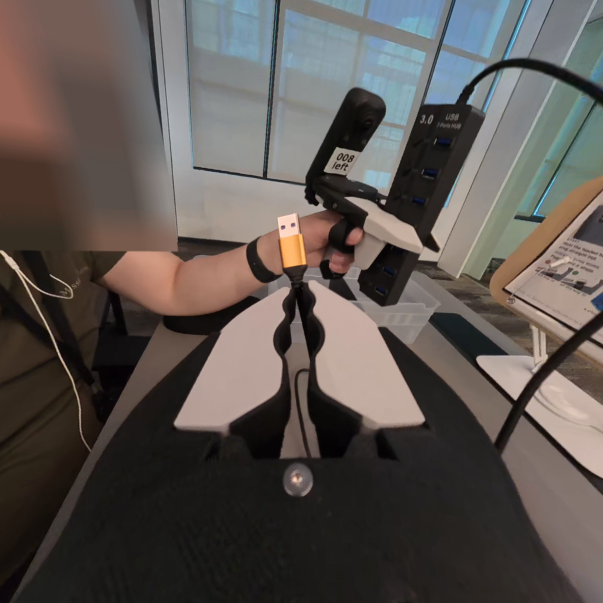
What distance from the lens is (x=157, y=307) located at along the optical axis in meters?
0.43

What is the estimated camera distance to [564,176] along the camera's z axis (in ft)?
10.87

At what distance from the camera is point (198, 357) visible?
0.275ft

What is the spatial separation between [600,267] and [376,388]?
48.5cm

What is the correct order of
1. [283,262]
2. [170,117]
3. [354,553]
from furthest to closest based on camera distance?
[170,117], [283,262], [354,553]

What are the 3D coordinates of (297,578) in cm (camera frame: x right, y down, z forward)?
(-0.1, 4.2, 3.9)

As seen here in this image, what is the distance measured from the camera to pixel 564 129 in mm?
2996

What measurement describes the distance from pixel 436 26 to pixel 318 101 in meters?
1.23

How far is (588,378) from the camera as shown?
175.8 cm

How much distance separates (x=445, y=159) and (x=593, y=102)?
470.1cm

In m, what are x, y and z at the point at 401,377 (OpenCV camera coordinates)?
(0.030, 0.023, 0.077)

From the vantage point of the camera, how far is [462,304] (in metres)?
0.72

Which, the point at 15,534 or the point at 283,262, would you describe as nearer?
the point at 283,262

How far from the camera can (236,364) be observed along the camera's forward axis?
0.08 meters

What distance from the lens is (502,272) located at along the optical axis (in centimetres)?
46.4

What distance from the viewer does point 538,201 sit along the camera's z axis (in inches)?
135.01

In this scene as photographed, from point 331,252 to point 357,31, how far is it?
3068mm

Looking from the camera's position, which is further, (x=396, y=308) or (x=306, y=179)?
(x=396, y=308)

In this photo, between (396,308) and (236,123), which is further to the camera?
(236,123)

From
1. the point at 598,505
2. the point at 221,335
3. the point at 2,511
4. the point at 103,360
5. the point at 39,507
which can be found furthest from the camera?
the point at 103,360

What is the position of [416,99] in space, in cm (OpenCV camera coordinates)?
(116.3, -205.3, 259.8)

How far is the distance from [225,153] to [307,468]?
298.7cm

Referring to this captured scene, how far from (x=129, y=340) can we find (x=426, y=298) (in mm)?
622
